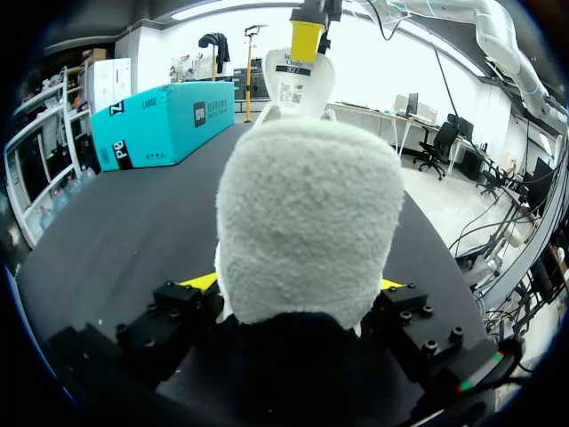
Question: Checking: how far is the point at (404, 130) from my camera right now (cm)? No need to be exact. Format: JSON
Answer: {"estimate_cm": 235}

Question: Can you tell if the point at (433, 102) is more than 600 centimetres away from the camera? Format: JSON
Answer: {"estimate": false}

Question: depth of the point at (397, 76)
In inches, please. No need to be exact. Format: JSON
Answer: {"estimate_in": 87}

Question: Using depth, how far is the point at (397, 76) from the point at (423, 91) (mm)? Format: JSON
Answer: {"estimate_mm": 612}

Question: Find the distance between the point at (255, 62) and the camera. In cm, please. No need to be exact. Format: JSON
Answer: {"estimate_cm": 200}

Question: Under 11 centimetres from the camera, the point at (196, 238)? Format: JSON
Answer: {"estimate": false}

